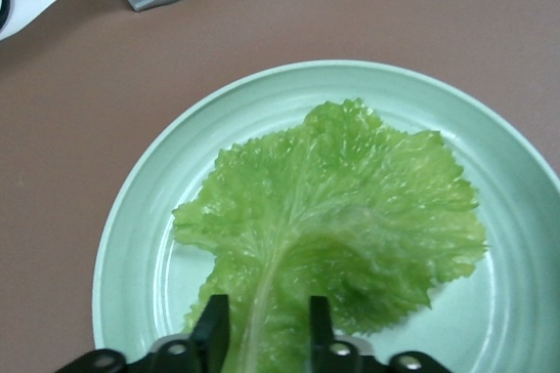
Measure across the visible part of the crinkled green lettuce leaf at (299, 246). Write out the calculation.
Physical size ≈ 10.2 cm
Edge pixels: (232, 147), (358, 331)
Size in pixels = √((358 − 232)² + (331 − 147)²) = 223 px
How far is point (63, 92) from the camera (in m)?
0.240
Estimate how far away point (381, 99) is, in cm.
20.5
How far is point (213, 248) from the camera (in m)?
0.169
